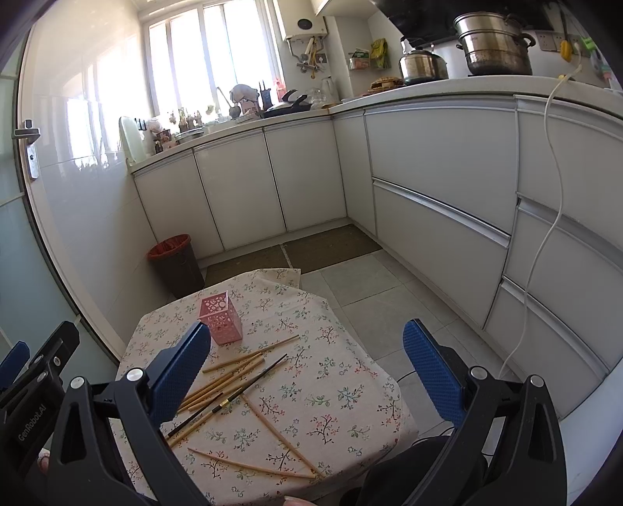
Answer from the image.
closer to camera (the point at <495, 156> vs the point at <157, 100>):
the point at <495, 156>
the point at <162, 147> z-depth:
142 cm
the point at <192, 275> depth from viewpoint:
119 cm
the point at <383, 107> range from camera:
75 cm
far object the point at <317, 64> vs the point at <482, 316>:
the point at <317, 64>
